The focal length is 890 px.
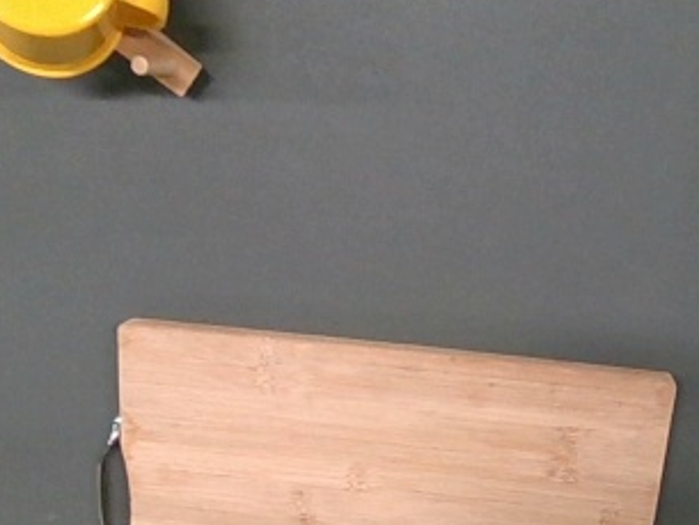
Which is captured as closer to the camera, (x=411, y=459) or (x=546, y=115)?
(x=546, y=115)

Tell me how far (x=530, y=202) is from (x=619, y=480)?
171 millimetres

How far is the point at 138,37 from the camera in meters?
0.498

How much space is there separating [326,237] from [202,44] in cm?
12.5

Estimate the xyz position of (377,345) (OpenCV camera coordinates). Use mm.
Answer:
(16, 49, 522)

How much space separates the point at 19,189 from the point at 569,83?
0.325 m

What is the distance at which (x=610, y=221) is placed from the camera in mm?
493

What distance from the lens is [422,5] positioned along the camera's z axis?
494 mm

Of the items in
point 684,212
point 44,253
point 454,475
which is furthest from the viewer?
point 44,253

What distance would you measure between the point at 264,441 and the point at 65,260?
163mm

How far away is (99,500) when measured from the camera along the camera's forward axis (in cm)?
57.9

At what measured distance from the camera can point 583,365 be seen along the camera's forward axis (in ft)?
1.646

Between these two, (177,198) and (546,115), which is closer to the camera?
(546,115)

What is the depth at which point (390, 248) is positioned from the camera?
0.518 metres

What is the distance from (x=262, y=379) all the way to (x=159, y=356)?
0.212 ft

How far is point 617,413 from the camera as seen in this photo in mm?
497

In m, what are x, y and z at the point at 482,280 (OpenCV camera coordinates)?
(0.077, 0.011, 0.512)

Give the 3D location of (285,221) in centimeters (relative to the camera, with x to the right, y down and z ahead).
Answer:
(-3.6, -2.3, 52.7)

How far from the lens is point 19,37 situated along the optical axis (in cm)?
43.6

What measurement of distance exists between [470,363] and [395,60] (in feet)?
0.568

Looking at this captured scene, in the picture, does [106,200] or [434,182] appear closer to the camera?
[434,182]

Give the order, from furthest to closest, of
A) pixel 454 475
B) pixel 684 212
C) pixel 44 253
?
pixel 44 253 → pixel 454 475 → pixel 684 212

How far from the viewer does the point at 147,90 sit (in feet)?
1.736
